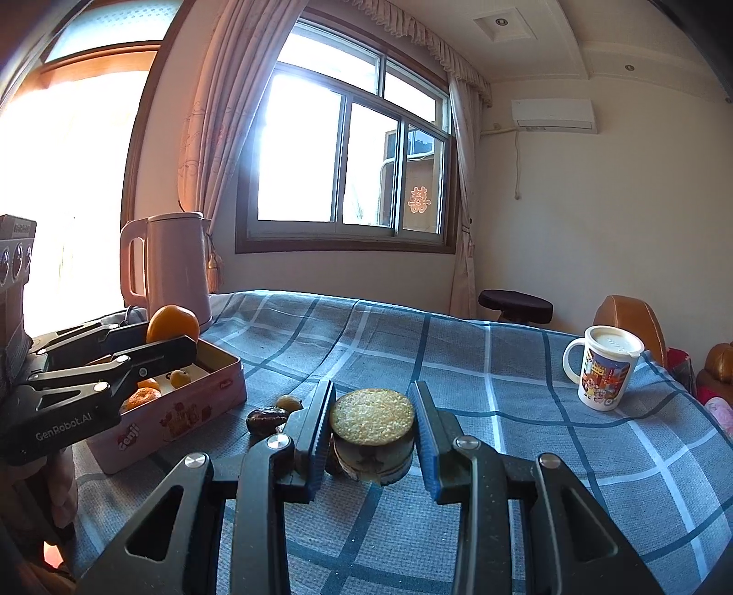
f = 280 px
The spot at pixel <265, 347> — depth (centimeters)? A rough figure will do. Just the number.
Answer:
43
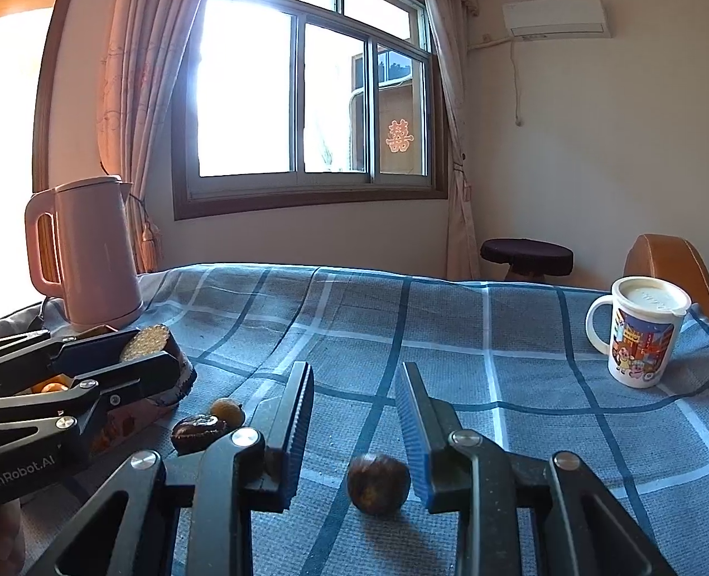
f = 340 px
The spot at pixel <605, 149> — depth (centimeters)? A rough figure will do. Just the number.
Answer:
166
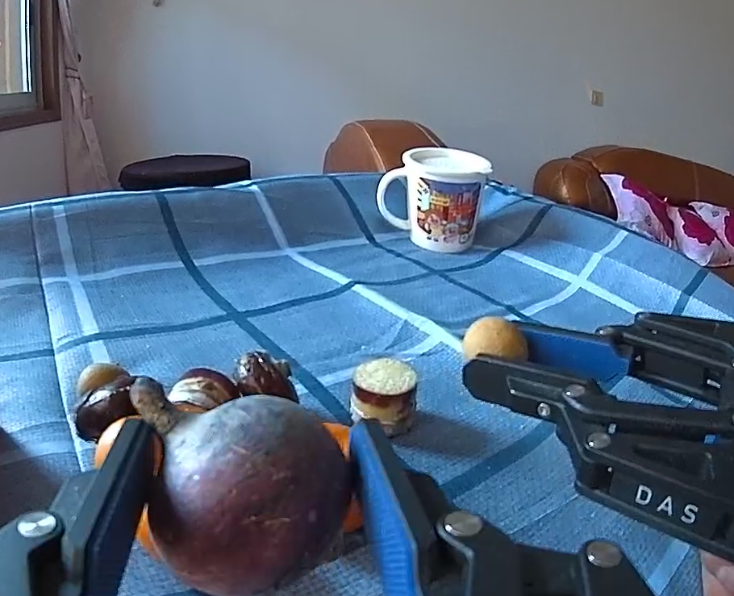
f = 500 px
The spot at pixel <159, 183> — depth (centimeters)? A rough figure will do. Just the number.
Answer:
191
